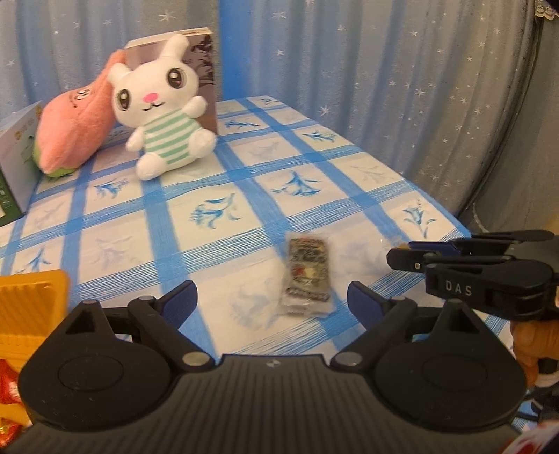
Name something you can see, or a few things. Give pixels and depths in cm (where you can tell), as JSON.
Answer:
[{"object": "pink plush", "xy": [73, 132], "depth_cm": 29.3}, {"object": "orange basket", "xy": [31, 304]}, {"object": "white plush rabbit", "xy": [164, 111], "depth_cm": 29.0}]

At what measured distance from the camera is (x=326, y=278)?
0.710 feet

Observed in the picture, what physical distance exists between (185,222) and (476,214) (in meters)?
1.226

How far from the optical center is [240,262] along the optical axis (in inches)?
9.66

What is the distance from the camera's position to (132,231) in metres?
0.263

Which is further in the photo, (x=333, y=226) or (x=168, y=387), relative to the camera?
(x=333, y=226)

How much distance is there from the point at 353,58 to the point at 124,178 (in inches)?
23.65

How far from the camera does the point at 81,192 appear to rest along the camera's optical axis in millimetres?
310

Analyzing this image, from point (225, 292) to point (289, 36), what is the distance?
596mm

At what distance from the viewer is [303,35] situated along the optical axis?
0.505m

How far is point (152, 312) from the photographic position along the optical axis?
0.268 feet

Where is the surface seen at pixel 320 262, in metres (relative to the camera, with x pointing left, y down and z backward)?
(-0.043, 0.037, -0.226)

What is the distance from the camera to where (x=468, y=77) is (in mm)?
654

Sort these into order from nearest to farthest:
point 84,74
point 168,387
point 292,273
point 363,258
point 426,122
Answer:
point 168,387 < point 292,273 < point 363,258 < point 84,74 < point 426,122

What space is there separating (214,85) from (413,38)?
642 mm

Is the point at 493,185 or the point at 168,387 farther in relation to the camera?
the point at 493,185

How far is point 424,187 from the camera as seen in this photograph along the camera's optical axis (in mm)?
1040

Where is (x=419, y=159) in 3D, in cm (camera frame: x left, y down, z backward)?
(-60.6, -25.3, -93.3)
